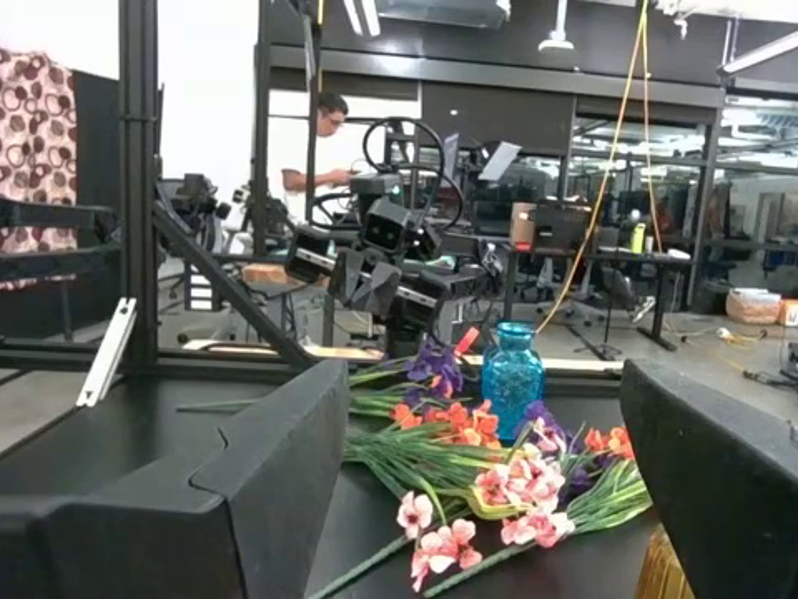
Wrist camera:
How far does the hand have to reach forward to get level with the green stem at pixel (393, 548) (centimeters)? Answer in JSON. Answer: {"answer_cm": 21.5}
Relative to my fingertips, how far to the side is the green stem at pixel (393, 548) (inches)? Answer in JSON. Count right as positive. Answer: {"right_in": -2.0}
